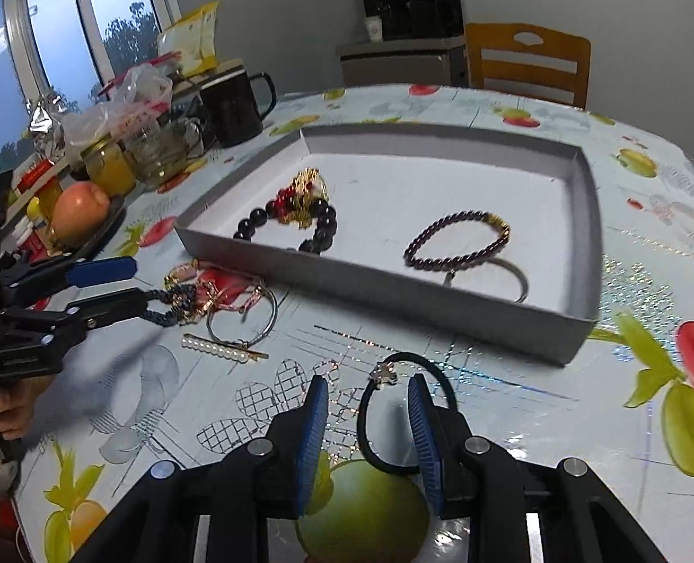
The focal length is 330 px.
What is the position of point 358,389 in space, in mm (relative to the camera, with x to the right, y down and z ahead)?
(5, 51, 148)

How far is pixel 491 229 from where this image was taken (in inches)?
8.05

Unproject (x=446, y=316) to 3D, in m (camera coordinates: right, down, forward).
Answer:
(0.047, 0.016, 0.148)

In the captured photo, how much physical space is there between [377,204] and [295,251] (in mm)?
105

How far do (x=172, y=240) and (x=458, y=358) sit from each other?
0.949 feet

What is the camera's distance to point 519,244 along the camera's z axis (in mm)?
188

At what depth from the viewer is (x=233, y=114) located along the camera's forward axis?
1.441 ft

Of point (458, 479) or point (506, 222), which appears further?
point (506, 222)

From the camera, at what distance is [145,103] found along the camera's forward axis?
19.07 inches

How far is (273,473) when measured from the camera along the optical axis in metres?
0.07

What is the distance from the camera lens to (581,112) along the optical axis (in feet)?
1.23

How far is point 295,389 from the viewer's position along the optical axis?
15.5 cm

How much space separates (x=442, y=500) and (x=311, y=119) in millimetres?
532

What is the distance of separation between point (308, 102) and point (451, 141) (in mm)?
427

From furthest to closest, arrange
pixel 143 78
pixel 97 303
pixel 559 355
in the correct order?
pixel 143 78
pixel 97 303
pixel 559 355

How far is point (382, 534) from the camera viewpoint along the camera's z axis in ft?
0.32

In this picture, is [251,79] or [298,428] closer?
[298,428]
